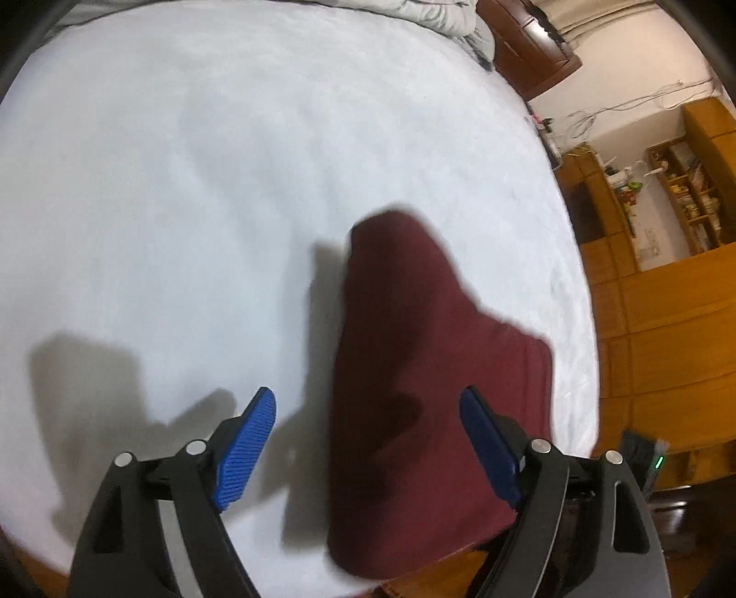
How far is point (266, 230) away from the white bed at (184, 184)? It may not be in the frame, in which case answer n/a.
approx 0.068m
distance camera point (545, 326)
Around 0.436m.
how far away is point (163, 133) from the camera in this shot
Point (163, 133) sits about 0.134m away.
